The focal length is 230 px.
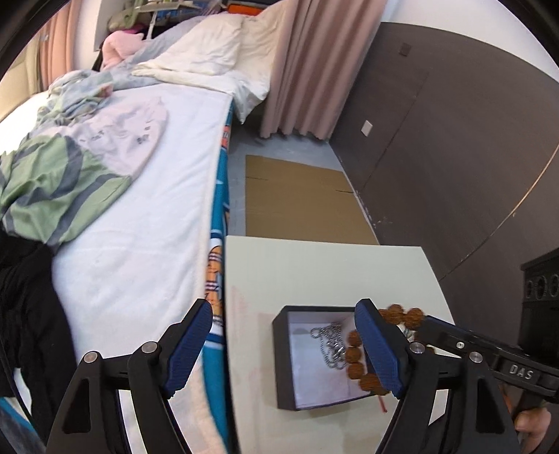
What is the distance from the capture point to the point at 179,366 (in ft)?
0.216

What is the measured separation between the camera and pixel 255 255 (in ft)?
1.093

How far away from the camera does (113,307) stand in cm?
21.3

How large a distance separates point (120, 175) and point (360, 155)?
4.394 feet

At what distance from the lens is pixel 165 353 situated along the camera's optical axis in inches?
2.57

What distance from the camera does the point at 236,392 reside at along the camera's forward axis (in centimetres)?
19.8

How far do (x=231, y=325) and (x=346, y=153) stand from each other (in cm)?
150.2

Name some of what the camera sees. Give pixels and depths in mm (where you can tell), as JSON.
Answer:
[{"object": "black box", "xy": [281, 356], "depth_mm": 217}, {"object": "silver chain", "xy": [332, 344]}, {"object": "bed", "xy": [142, 225], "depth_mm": 307}]

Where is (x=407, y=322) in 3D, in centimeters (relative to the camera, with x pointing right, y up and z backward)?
(10.6, -7.8, -15.3)

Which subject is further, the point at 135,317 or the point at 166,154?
the point at 166,154

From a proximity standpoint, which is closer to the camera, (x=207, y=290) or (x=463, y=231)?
(x=207, y=290)

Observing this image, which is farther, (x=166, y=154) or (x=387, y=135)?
(x=387, y=135)

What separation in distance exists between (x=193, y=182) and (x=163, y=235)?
0.136 metres

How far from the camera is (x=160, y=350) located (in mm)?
67

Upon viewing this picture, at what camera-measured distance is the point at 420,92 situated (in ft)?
2.654

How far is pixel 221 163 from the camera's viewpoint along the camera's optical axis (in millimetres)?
488

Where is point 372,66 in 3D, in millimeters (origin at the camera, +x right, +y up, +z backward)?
(630, 1116, -1159)

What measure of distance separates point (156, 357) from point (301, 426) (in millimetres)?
229
